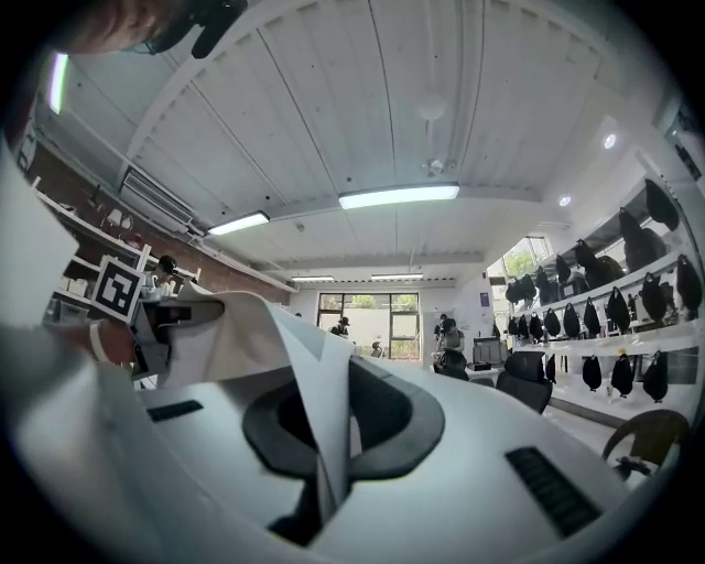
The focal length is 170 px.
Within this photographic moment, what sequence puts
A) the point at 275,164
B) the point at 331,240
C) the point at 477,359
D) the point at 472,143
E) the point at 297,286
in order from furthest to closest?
1. the point at 297,286
2. the point at 477,359
3. the point at 331,240
4. the point at 275,164
5. the point at 472,143

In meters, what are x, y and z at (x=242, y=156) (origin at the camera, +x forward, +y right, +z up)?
(1.367, -1.173, 1.287)

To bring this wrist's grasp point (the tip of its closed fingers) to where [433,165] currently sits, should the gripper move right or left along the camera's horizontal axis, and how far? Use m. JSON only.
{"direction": "right", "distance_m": 0.652}

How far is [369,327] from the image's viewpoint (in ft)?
14.734

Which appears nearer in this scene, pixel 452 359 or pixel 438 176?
pixel 452 359

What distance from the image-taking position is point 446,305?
4188 mm

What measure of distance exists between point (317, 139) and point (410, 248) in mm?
2451

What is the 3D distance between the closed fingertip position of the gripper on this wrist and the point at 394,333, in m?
4.608

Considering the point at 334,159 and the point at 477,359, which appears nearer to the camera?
the point at 334,159

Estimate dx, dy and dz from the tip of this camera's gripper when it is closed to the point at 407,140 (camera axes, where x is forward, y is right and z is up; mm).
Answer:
(1110, 506, 1286)

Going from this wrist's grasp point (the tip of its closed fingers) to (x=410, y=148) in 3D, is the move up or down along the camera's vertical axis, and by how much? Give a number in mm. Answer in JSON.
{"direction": "up", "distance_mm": 1260}

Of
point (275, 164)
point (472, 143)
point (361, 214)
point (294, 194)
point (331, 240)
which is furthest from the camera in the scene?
point (331, 240)

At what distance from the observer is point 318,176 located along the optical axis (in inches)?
66.50

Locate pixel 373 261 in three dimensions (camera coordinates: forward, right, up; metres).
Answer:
(3.582, 0.481, 0.322)

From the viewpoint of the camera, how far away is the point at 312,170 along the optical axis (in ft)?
5.269

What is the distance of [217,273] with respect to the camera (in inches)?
130.74

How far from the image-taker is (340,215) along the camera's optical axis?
2.336 m

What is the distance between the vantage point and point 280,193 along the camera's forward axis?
1.924m

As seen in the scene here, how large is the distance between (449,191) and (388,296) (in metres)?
3.563

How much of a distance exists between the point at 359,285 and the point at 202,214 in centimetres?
410.8

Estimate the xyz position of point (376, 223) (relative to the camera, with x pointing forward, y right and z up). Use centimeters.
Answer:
(245.0, 37.0, 81.4)

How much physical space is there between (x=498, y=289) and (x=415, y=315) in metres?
2.704

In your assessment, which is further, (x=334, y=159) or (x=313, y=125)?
(x=334, y=159)

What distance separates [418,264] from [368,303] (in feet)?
6.298

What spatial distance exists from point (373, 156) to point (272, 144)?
1.011 meters

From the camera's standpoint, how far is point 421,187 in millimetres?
1326

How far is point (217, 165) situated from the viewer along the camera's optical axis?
1.410 m
